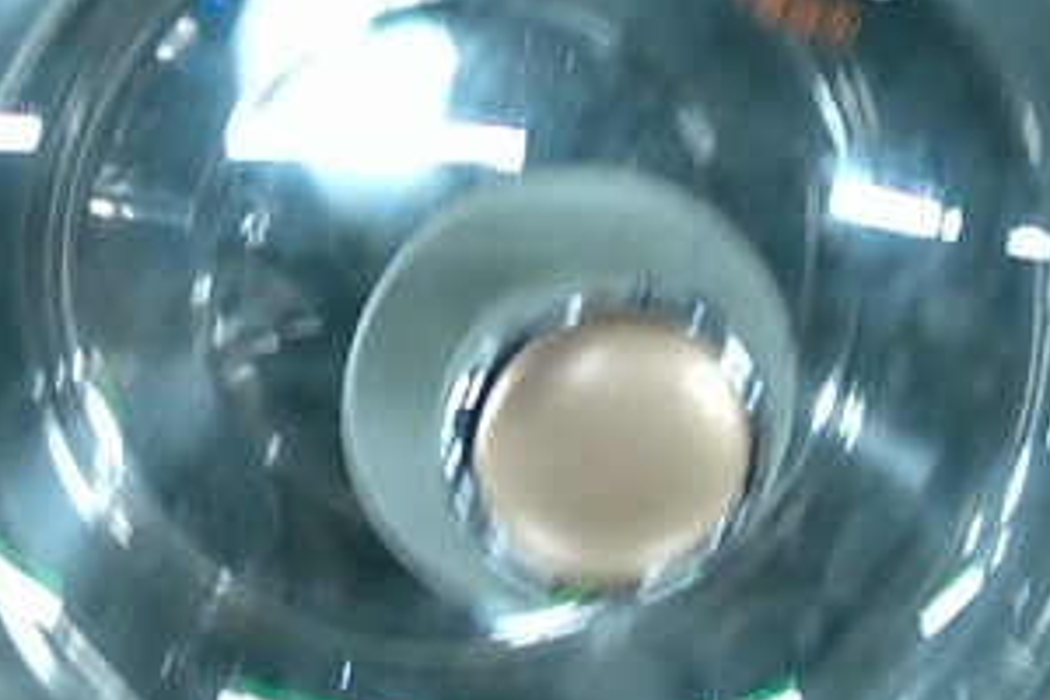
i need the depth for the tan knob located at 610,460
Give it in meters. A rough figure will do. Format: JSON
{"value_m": 0.19}
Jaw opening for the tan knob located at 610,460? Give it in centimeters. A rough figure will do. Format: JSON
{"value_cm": 4}
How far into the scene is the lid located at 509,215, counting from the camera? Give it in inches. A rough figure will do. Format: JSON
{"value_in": 8}
